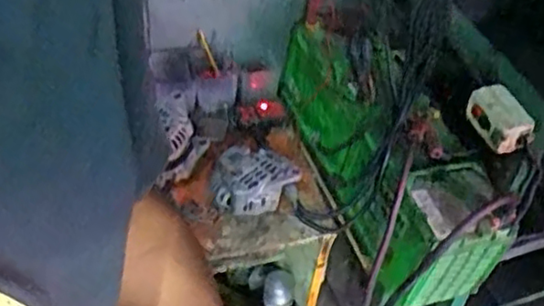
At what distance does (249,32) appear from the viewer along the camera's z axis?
4.673 ft

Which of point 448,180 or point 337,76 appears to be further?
point 337,76

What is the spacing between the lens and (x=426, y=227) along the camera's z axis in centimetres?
110.0

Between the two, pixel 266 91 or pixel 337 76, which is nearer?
pixel 337 76

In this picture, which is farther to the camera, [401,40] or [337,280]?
[337,280]

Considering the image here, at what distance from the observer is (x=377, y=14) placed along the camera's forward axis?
1.380 metres

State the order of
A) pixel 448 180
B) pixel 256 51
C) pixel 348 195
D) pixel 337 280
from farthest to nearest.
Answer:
pixel 337 280
pixel 256 51
pixel 348 195
pixel 448 180

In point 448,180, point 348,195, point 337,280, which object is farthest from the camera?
point 337,280

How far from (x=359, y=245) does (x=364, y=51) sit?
377 millimetres

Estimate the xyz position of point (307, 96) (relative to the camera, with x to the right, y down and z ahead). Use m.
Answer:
(0.076, -0.119, 1.407)

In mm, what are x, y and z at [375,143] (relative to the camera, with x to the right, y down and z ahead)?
(197, -18, 1269)

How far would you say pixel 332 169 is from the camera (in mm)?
1360

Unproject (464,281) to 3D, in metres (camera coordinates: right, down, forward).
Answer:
(0.355, 0.237, 1.226)

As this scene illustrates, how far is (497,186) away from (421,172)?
131 millimetres

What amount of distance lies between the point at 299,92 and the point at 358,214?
1.008 feet

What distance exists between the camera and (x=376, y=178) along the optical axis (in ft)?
4.144

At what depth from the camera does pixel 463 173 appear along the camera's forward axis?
3.870ft

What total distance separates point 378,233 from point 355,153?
162mm

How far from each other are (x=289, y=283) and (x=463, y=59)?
58.6 cm

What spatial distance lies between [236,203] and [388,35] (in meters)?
0.477

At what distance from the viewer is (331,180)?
4.460 ft

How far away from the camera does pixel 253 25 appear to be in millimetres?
1412

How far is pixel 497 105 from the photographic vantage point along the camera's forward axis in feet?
3.503
